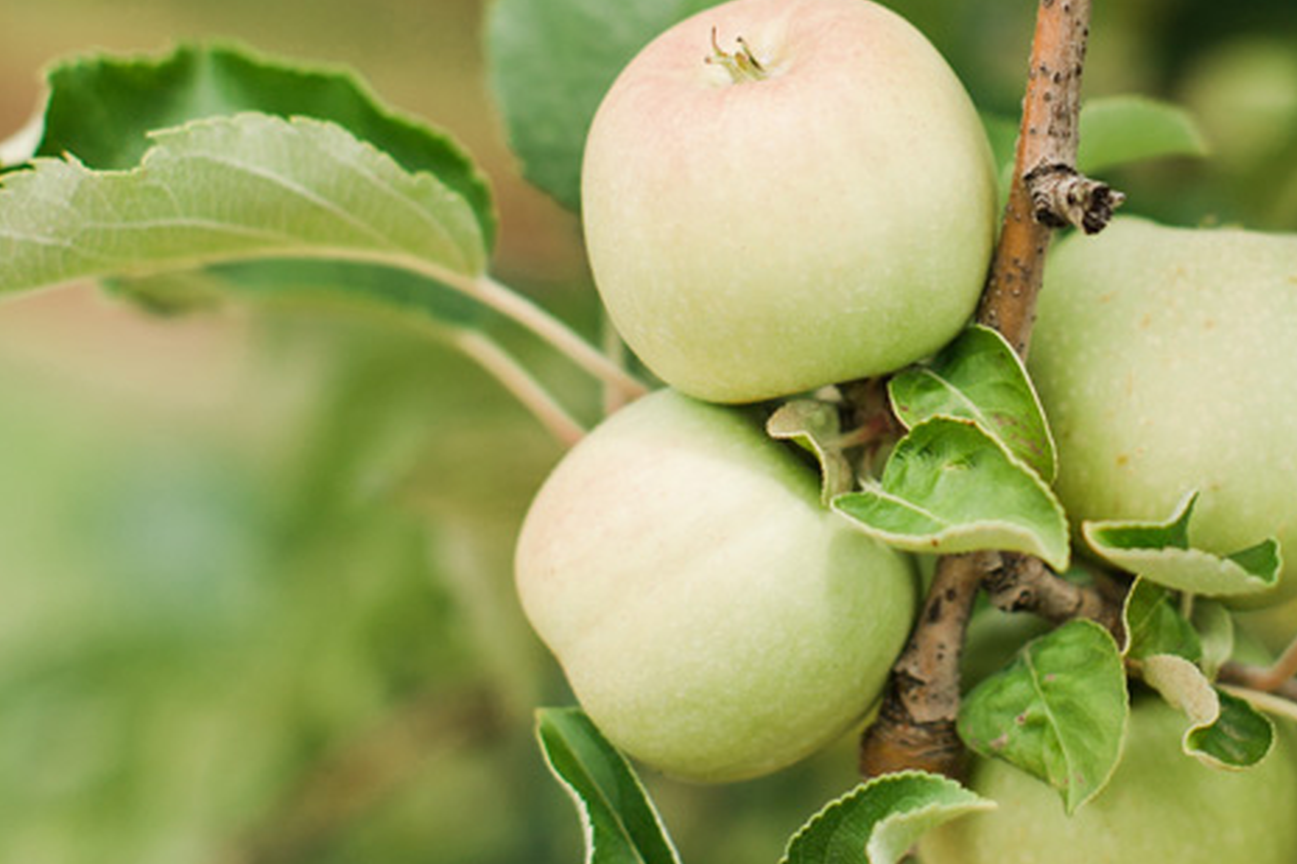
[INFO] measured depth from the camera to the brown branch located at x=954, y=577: 51.3 centimeters
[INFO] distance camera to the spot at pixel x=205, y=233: 52.3 centimeters
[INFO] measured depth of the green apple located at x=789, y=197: 47.5 centimeters
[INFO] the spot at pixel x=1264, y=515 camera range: 51.2 centimeters
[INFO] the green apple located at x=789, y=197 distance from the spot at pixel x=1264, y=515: 10.1 centimeters
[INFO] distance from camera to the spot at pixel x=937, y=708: 51.3 centimeters
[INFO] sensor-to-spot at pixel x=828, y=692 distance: 50.0 centimeters
